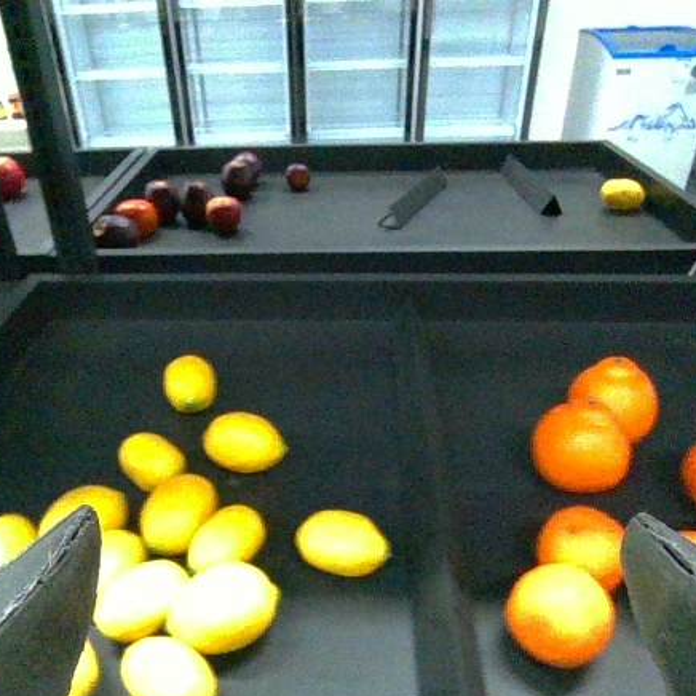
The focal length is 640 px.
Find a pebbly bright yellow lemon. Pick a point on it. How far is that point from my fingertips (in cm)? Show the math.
Where the fingertips would meet: at (358, 533), depth ≈ 10.0 cm
Pebbly bright yellow lemon: at (241, 442), depth ≈ 68.0 cm
Ahead = object depth - fingertip depth = 68.0 - 10.0 = 58.0 cm
Right of the fingertips ≈ -7.9 cm
Down from the fingertips ≈ 3.3 cm
Total distance = sqrt(ahead^2 + right^2 + down^2) = sqrt(58.0^2 + (-7.9)^2 + 3.3^2) = 58.6 cm
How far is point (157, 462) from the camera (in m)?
0.651
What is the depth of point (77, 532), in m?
0.091
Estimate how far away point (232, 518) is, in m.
0.587
